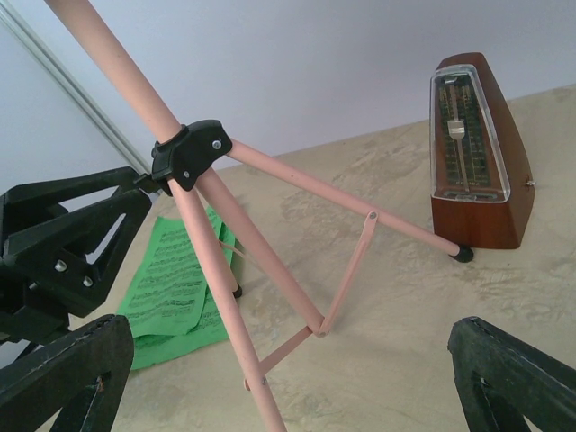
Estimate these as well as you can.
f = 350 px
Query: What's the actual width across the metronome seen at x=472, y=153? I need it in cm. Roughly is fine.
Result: roughly 11 centimetres
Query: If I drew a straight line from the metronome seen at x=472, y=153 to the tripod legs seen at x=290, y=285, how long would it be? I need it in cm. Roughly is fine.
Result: About 22 centimetres, straight-line.
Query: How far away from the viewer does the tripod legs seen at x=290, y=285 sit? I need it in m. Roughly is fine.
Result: Roughly 0.32 metres from the viewpoint.
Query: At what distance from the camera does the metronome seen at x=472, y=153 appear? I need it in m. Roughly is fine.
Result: Close to 0.35 metres.
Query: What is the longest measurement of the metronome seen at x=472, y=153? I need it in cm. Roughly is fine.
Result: That's around 20 centimetres.
